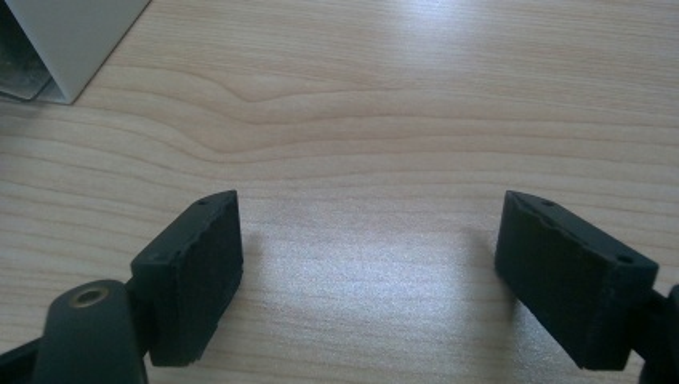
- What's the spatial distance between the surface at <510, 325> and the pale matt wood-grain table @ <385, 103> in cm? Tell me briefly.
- My estimate is 9 centimetres.
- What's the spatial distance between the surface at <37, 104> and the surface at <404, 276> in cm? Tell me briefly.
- My estimate is 15 centimetres.
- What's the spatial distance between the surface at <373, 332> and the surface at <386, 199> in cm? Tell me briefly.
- My estimate is 4 centimetres.
